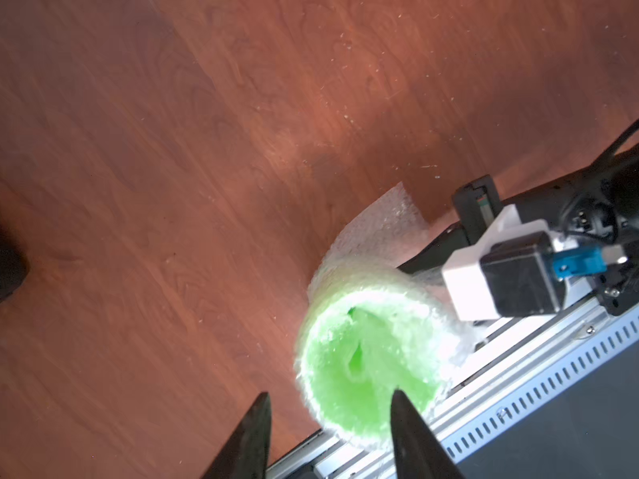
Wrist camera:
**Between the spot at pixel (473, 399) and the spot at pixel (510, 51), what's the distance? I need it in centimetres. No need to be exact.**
39 centimetres.

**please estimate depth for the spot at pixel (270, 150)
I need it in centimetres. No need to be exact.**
30 centimetres.

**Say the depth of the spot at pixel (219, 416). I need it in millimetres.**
341 millimetres.

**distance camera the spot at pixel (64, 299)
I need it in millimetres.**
327 millimetres.

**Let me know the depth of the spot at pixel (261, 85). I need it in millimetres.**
293 millimetres.

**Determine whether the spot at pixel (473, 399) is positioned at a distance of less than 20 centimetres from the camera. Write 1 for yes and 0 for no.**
0

